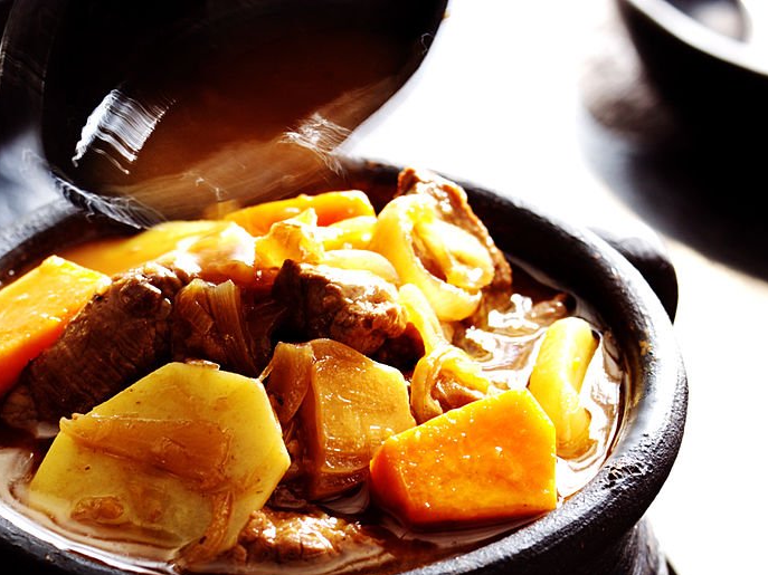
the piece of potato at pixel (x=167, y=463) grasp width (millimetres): 45
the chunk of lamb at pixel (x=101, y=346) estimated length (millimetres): 41
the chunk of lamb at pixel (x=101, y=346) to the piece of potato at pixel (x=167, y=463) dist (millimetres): 27
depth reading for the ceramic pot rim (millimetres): 344
